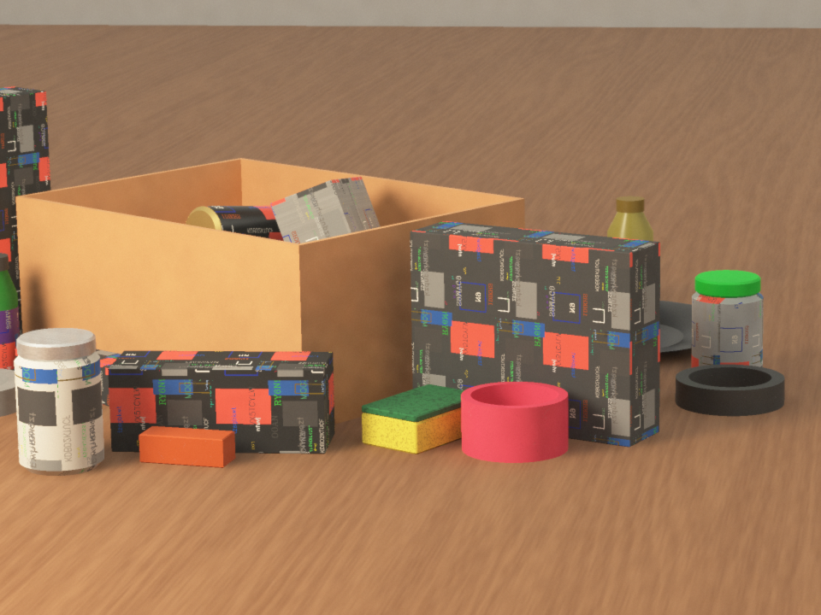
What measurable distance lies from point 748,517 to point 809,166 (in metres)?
1.707

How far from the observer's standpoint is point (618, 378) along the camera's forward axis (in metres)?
2.213

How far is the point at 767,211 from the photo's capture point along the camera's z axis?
3.313 metres

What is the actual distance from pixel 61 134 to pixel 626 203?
61.56 inches

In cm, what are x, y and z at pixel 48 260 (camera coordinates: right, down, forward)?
(-35.2, -4.5, 250.1)

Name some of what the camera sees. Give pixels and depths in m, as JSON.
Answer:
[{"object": "box", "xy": [226, 397], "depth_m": 2.213}]

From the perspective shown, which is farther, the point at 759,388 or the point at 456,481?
the point at 759,388

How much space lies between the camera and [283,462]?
7.194ft

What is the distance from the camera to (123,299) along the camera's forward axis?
243.1cm

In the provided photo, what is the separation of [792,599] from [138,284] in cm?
82.2

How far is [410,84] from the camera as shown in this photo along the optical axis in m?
4.596

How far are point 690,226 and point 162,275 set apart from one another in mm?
1018

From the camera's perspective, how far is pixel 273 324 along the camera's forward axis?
2.290 meters

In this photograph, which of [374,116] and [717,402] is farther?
[374,116]

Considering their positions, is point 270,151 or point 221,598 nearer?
point 221,598

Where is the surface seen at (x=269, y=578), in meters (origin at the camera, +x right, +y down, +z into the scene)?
(-0.103, 0.199, 1.888)

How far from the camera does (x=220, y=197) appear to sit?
271.0 centimetres

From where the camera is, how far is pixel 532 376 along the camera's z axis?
88.93 inches
